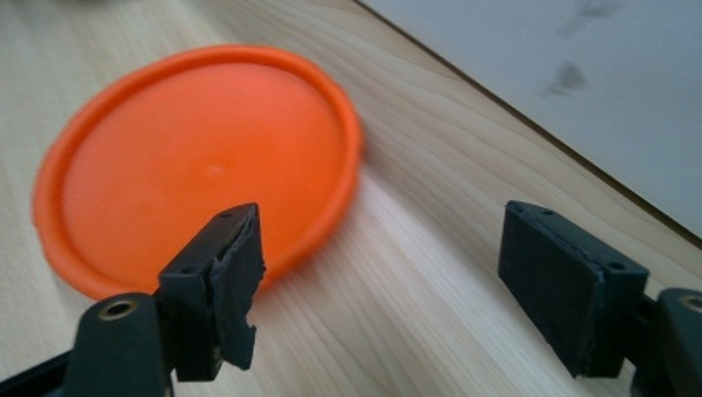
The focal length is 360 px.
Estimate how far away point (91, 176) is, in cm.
17.7
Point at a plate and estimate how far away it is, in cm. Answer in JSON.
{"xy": [202, 166], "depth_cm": 17.9}
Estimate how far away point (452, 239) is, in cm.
16.0
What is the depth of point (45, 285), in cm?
15.8
